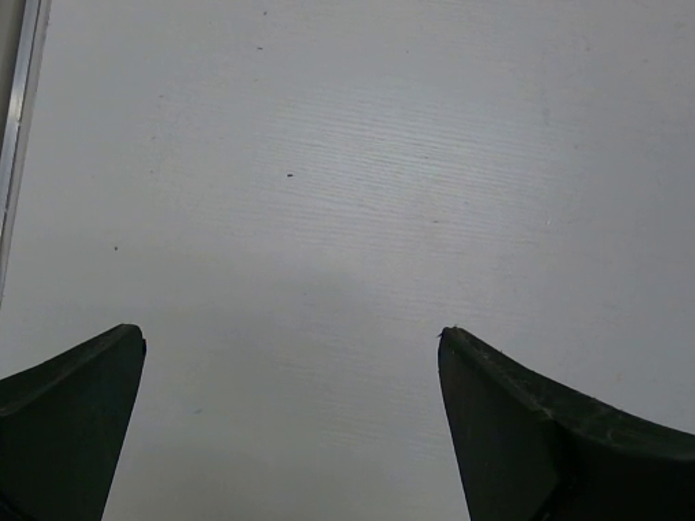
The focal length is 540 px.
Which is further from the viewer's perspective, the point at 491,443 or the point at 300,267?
the point at 300,267

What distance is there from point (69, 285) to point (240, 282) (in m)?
0.124

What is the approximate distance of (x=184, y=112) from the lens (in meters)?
0.383

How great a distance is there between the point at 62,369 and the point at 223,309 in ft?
0.906

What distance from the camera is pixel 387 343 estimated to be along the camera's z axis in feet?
1.259

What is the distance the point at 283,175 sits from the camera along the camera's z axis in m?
0.386

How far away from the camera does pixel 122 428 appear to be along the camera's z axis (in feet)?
0.434

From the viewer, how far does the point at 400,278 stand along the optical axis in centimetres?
38.7

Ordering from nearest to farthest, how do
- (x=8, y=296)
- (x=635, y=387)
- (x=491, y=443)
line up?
(x=491, y=443)
(x=8, y=296)
(x=635, y=387)

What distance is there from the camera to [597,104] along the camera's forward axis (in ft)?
1.320

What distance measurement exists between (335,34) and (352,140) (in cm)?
7.8

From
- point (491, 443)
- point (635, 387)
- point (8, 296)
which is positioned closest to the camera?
point (491, 443)

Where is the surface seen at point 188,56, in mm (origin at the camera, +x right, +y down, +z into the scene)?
(-116, -148, 386)

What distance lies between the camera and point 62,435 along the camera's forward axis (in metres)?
0.100

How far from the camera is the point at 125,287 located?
0.374 meters

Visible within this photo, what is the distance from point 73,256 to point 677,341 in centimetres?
43.8

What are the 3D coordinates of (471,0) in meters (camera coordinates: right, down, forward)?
(0.089, -0.188, 0.401)

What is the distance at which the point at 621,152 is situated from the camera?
1.317 ft

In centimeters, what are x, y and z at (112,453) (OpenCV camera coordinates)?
(-5.7, 4.7, 12.5)

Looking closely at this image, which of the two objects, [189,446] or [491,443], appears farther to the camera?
[189,446]

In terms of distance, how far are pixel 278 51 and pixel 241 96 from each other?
42 millimetres

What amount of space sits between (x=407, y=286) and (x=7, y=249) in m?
0.292

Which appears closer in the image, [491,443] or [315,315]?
[491,443]
